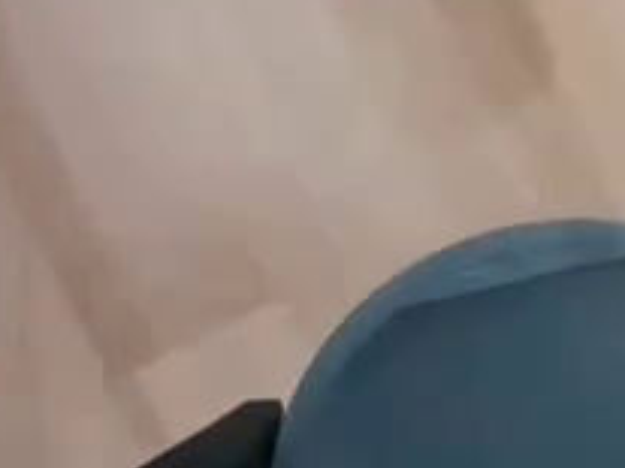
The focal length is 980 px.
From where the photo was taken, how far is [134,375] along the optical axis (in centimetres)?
26.1

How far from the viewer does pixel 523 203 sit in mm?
258

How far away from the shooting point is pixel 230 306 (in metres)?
0.260

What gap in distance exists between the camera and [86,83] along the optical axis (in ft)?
0.855

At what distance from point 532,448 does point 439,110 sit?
0.166m

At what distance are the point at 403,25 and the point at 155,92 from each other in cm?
6.5

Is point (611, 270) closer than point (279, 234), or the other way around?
point (611, 270)

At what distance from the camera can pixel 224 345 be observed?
10.24 inches

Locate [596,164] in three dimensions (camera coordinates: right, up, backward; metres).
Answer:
(0.077, 0.019, -0.257)

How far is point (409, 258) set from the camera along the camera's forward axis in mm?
259

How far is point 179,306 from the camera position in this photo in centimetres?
26.0

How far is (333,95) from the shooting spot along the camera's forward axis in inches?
10.19

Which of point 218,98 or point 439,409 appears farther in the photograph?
point 218,98

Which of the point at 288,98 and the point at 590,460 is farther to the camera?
the point at 288,98

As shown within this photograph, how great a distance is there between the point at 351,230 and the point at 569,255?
16.1 centimetres

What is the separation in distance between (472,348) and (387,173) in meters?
0.158

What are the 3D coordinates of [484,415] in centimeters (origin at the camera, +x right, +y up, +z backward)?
(1.9, -1.9, -10.3)

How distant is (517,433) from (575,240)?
2.2 cm

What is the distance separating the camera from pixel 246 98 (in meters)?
0.259

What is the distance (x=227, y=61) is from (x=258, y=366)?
7.9 centimetres

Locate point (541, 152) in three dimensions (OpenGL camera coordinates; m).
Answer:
(0.062, 0.022, -0.258)
